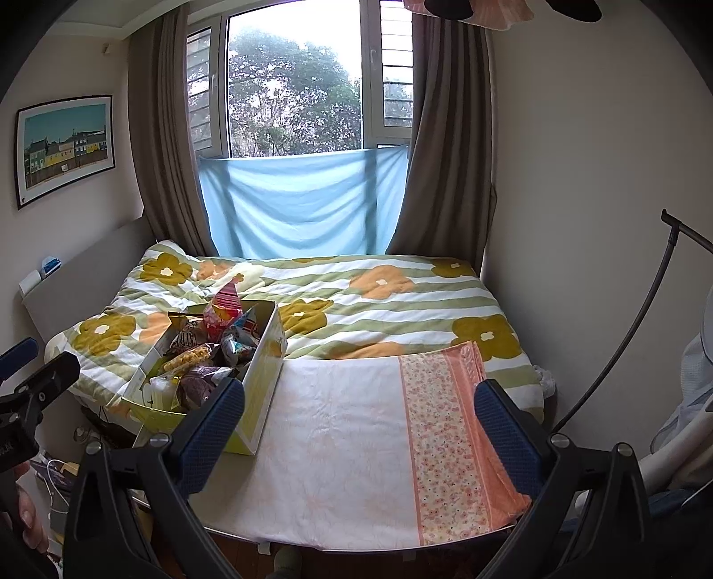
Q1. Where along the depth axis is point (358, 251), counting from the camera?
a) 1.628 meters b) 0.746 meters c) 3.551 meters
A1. a

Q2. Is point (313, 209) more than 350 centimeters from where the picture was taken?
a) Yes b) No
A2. b

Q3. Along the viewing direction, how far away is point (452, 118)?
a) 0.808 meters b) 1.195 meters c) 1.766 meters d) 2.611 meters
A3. b

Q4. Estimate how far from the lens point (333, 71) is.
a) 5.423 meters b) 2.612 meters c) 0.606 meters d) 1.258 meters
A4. d

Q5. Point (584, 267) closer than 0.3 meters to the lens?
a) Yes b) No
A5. b

